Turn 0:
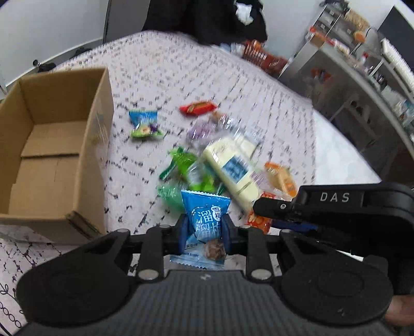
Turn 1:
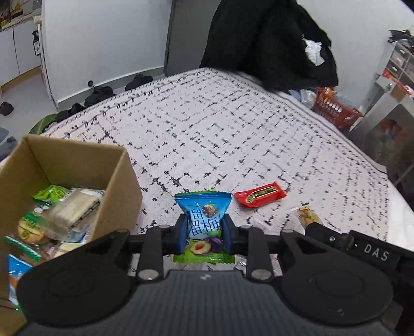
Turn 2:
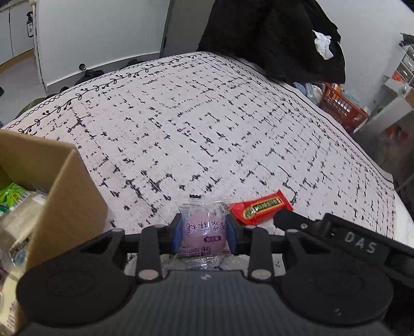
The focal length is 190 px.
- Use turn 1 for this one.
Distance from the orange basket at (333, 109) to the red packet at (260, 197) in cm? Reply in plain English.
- Roughly 41.8 centimeters.
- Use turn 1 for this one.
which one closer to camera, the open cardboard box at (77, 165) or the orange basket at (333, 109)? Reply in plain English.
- The open cardboard box is nearer.
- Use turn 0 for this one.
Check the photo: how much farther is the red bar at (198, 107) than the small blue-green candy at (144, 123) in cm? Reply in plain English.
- It's 6.1 centimeters farther away.
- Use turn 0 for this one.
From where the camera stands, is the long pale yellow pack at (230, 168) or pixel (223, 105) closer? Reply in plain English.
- The long pale yellow pack at (230, 168) is closer.
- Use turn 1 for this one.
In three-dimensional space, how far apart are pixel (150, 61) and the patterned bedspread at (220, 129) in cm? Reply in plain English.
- Roughly 135.1 centimeters.
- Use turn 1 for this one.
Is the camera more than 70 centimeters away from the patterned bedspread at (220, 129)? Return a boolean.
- False
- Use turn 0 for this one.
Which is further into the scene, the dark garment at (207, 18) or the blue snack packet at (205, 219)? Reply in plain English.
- The dark garment.
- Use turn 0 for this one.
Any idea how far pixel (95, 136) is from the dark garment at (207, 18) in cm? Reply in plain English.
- Roughly 57.2 centimeters in a straight line.
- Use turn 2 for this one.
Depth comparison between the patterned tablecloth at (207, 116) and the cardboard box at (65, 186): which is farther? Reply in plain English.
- My answer is the patterned tablecloth.
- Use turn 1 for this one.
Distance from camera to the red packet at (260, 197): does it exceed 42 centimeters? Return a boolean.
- False
